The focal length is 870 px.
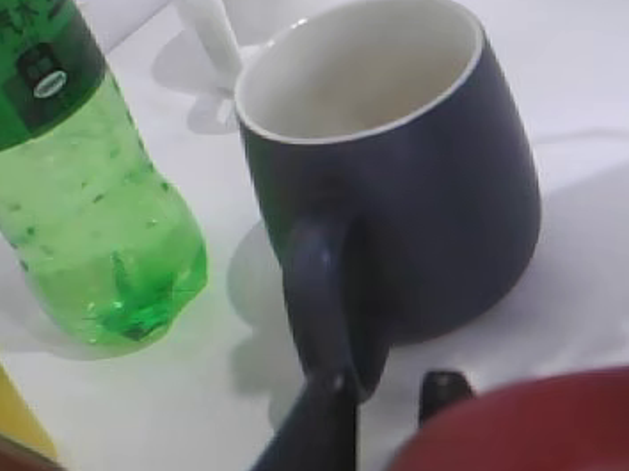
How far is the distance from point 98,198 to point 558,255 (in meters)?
0.15

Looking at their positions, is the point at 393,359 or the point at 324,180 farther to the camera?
the point at 393,359

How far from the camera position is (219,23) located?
0.37m

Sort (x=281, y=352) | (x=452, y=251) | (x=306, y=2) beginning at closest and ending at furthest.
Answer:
(x=452, y=251) < (x=281, y=352) < (x=306, y=2)

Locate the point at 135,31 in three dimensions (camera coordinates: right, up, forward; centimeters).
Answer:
(-10.7, 12.3, 52.8)

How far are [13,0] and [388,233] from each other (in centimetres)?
12.2

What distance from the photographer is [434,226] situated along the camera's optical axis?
24.5 centimetres

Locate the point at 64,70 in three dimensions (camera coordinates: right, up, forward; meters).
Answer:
(-0.074, 0.049, 0.262)

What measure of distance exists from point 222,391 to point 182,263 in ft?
0.18

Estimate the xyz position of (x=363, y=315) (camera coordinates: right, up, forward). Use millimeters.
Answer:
(14, -22, 242)

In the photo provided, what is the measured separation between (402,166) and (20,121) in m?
0.11

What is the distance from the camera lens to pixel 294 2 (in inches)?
15.89

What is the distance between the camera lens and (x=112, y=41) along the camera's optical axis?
20.68 inches

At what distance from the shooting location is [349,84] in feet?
0.96

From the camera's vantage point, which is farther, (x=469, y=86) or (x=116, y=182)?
(x=116, y=182)

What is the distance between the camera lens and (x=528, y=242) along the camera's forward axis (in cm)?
27.1

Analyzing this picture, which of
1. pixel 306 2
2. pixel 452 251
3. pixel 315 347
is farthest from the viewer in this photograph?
pixel 306 2

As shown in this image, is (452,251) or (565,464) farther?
(452,251)

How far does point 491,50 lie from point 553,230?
3.09 inches

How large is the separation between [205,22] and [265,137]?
145 millimetres

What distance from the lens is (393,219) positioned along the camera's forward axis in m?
0.24

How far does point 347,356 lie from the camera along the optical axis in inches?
9.03

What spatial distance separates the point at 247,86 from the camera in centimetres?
27.0
